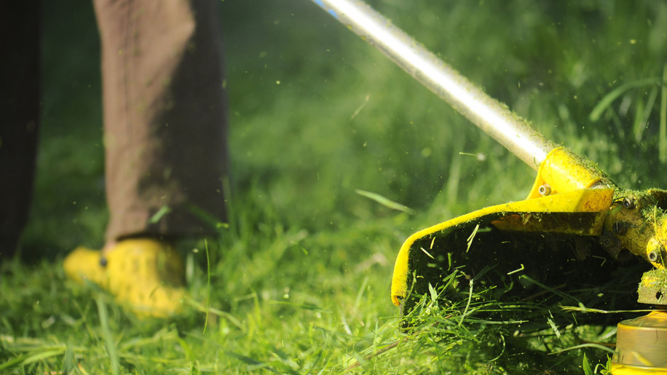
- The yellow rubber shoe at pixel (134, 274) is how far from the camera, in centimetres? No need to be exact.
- 105 cm
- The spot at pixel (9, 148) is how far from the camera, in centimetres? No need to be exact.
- 122 cm
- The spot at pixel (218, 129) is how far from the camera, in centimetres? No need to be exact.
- 106 cm
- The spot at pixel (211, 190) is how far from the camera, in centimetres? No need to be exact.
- 107 cm
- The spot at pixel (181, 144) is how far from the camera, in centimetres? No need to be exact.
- 105 cm
